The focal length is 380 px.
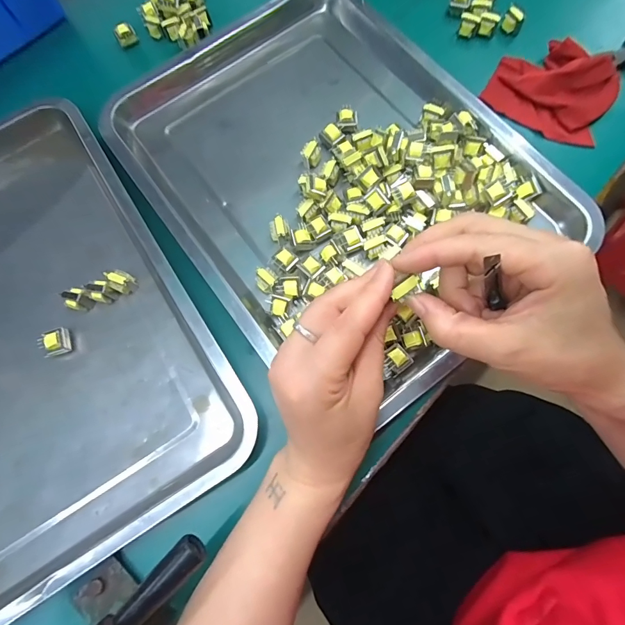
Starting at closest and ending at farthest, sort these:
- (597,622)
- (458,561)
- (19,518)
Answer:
(597,622) → (19,518) → (458,561)

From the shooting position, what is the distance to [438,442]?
49.9 centimetres

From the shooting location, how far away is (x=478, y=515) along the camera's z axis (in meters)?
0.463

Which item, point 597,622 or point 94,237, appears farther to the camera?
point 94,237

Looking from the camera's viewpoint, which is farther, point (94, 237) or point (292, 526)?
point (94, 237)

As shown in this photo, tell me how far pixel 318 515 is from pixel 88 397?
21.2 centimetres

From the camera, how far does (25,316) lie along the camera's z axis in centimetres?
32.9

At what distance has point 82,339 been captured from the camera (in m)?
0.326

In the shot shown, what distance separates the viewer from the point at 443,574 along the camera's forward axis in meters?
0.448

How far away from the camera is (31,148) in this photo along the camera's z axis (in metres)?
0.367

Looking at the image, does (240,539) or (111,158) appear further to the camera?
(111,158)

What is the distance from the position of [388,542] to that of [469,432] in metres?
0.171

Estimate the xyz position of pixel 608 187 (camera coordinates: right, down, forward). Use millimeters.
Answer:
(267, -113, 344)

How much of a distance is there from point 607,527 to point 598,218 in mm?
318

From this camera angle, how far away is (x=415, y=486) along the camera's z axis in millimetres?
493

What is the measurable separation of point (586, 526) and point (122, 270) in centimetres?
53.0

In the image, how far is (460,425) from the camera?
49.1 centimetres

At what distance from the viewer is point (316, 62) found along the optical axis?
389 millimetres

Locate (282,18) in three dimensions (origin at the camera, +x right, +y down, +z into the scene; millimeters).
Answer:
(-31, -302, 391)

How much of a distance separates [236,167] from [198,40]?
15.3 cm

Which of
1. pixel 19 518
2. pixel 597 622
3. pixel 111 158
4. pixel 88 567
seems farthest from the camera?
pixel 111 158

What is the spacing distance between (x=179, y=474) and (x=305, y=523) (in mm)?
116

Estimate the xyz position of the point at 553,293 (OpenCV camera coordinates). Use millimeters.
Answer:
(115, -9, 181)
